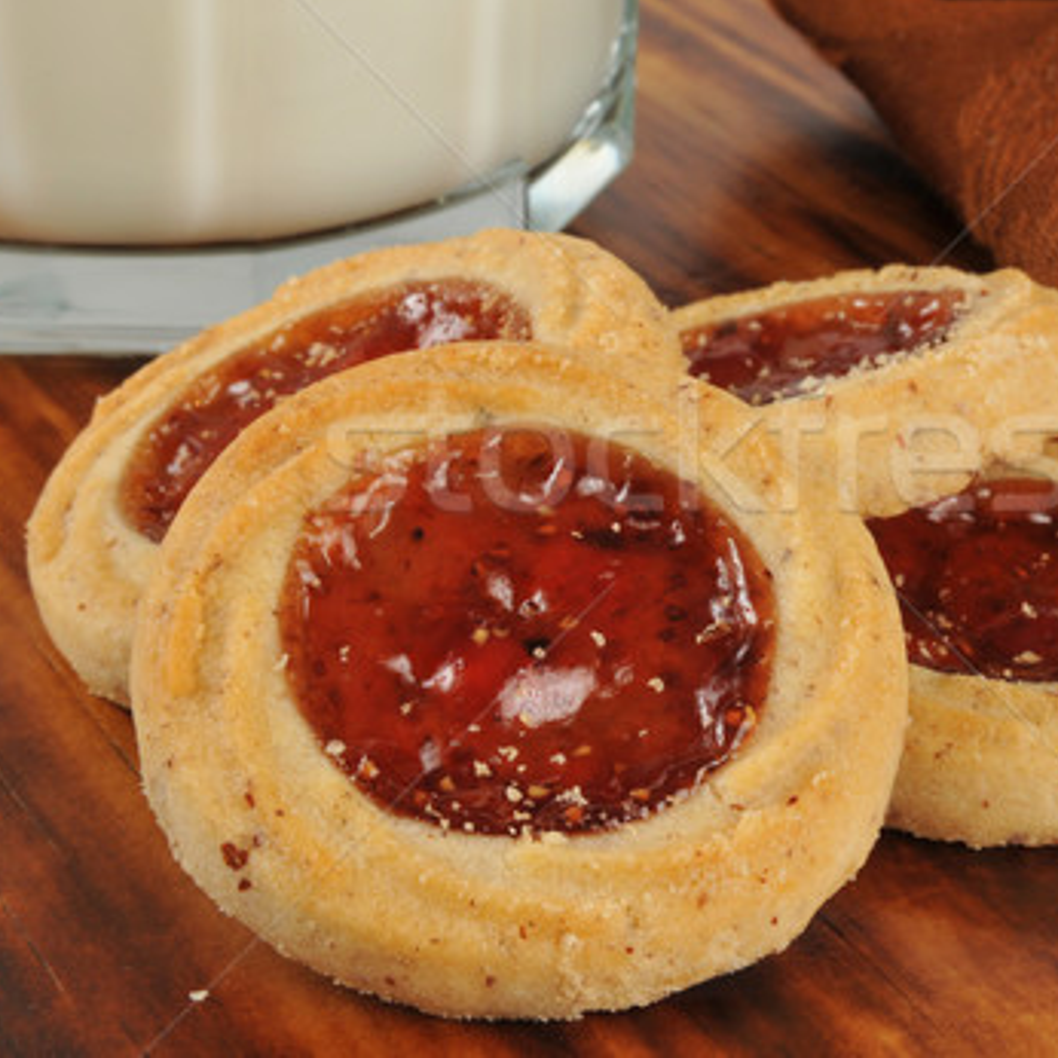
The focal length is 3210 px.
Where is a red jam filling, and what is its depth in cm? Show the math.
Pixel: (524, 631)
Edge pixels: (279, 619), (769, 643)
Span in pixels = sqrt((769 - 279)^2 + (643 - 619)^2) = 491 px
Real span ≈ 3.5 cm
Distance from the camera = focal length * real span / span in pixels = 3210 * 3.5 / 491 = 22.9 cm
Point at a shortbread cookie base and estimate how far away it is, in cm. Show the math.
Pixel: (487, 882)
Edge pixels: (133, 674), (891, 765)
Span in pixels = sqrt((891 - 133)^2 + (765 - 674)^2) = 763 px
Real span ≈ 5.3 cm
Distance from the camera = focal length * real span / span in pixels = 3210 * 5.3 / 763 = 22.3 cm
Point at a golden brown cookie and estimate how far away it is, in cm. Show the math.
Pixel: (518, 686)
Edge pixels: (139, 649), (903, 717)
Span in pixels = sqrt((903 - 139)^2 + (717 - 649)^2) = 767 px
Real span ≈ 5.5 cm
Distance from the camera = focal length * real span / span in pixels = 3210 * 5.5 / 767 = 23.0 cm
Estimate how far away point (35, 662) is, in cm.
26.0
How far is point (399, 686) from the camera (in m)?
0.228
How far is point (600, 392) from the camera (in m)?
0.241
